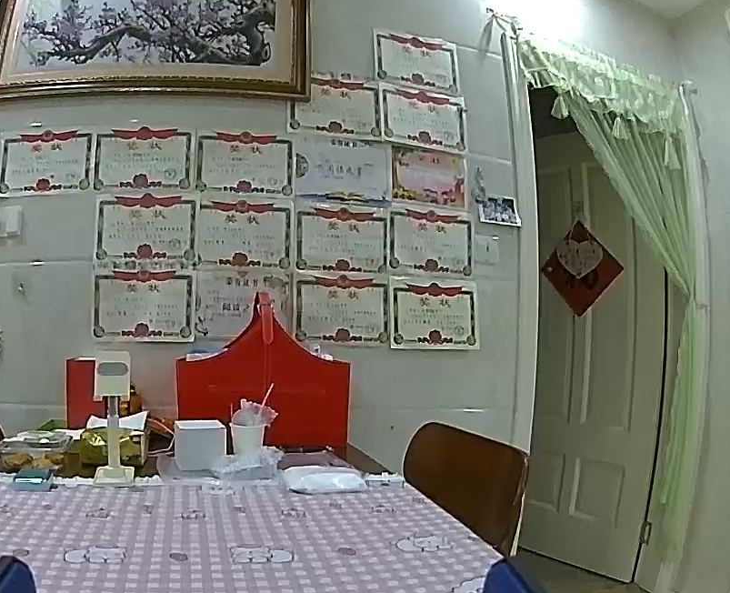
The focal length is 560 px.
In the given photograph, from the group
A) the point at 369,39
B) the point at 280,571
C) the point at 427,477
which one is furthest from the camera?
the point at 369,39

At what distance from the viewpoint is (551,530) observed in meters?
2.37

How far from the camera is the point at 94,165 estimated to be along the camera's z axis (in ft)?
4.52

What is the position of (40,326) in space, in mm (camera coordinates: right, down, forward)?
(-846, 53, 1305)

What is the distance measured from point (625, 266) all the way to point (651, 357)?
388mm

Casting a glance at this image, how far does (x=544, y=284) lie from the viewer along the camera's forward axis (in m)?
2.55

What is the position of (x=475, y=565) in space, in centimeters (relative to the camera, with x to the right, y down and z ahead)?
(14.6, 31.5, 61.8)

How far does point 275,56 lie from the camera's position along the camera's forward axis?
1.53 meters

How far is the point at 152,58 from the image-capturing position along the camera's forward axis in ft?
4.70

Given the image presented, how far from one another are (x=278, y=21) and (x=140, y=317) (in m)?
0.97

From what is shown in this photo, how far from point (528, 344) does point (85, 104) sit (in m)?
1.48

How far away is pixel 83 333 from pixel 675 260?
6.593ft

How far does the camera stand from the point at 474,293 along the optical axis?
65.70 inches

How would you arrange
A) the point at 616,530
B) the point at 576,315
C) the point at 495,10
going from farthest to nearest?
1. the point at 576,315
2. the point at 616,530
3. the point at 495,10

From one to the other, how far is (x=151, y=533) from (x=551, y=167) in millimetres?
2404

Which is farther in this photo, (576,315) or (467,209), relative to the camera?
(576,315)

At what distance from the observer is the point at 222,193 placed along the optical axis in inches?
58.05

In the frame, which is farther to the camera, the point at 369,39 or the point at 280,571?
the point at 369,39

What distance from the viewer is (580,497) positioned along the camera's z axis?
89.99 inches

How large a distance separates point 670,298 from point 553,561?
4.215ft

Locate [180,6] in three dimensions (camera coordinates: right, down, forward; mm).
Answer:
(-494, -892, 1464)

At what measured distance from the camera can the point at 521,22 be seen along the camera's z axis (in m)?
1.81

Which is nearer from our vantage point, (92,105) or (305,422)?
(305,422)
